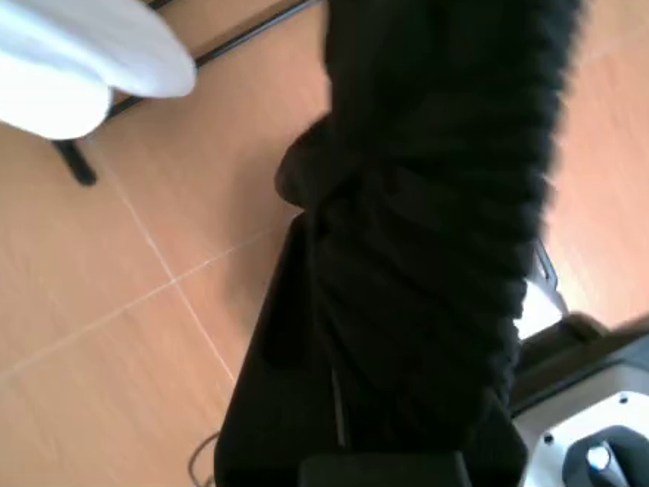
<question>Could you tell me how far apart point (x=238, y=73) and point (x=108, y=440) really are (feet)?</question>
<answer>3</answer>
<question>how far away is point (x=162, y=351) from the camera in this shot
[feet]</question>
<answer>4</answer>
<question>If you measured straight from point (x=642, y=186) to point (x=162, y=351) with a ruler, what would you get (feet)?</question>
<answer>4</answer>
